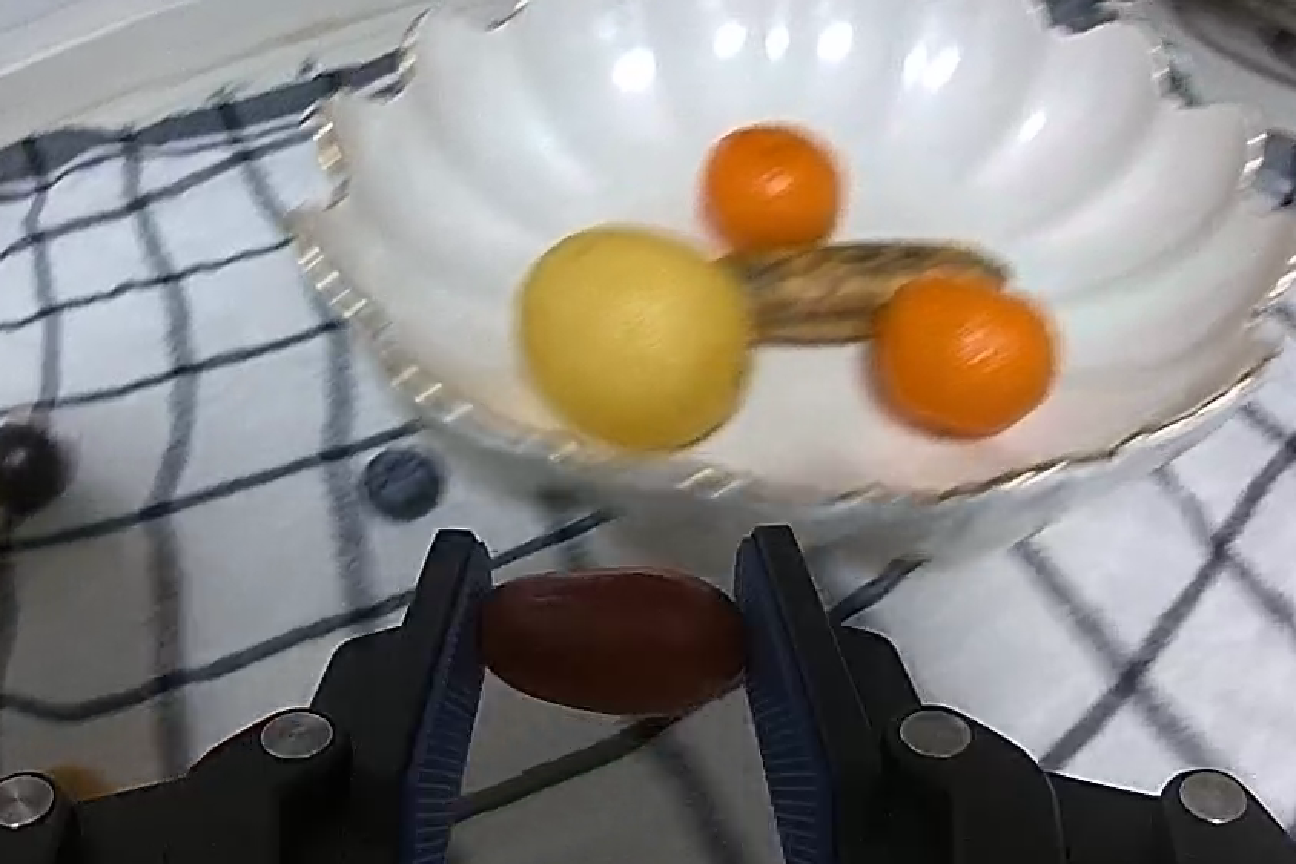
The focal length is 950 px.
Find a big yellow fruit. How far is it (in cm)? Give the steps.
Pixel: (634, 327)
Edges: (519, 339), (751, 339)
Span in the image = 751 - 519 = 232 px
Real span ≈ 5.6 cm
Depth = focal length × real span / span in the image = 950 × 5.6 / 232 = 22.9 cm
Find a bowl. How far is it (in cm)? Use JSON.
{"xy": [1009, 134], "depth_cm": 33.0}
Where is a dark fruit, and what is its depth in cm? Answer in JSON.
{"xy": [616, 640], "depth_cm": 10.5}
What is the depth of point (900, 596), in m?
0.214
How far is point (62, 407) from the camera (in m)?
0.286
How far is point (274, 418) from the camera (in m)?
0.277
